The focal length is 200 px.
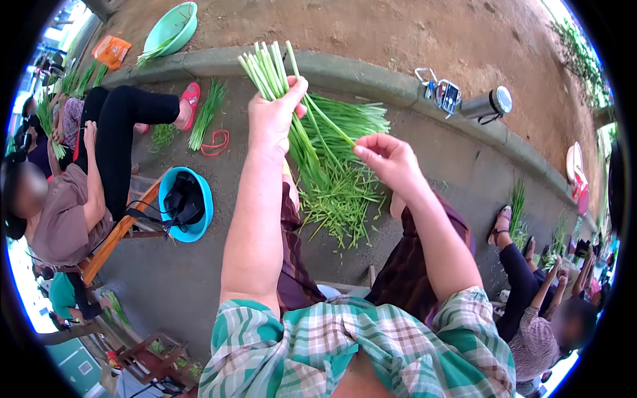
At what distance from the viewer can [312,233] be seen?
2.635 ft

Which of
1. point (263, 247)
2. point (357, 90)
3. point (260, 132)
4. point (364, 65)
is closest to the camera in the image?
point (260, 132)

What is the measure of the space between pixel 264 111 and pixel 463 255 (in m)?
0.361

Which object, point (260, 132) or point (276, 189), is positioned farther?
point (276, 189)

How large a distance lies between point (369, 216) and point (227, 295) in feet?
2.109

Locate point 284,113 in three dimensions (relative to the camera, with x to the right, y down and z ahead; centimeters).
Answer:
(-4.0, -9.8, 25.0)

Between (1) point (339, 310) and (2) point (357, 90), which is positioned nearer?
(1) point (339, 310)

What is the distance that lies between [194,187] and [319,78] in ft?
2.192

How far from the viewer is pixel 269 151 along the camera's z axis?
247mm

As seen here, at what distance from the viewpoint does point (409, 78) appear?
61.4cm

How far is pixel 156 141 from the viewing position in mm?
831

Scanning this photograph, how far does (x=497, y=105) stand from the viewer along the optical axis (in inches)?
15.78

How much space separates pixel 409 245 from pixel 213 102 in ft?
3.128

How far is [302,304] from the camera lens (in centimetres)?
36.5

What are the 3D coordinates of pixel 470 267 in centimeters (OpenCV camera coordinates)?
(24.7, 12.4, 23.7)

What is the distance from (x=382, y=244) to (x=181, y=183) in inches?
35.35

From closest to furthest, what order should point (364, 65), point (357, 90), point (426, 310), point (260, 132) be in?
1. point (260, 132)
2. point (426, 310)
3. point (364, 65)
4. point (357, 90)

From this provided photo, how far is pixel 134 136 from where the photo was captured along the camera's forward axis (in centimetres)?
85.1

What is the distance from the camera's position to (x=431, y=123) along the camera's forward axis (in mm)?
758

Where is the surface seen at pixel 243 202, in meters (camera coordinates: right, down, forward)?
(-0.094, 0.017, 0.254)

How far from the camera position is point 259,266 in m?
0.261

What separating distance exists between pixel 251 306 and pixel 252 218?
0.121 metres
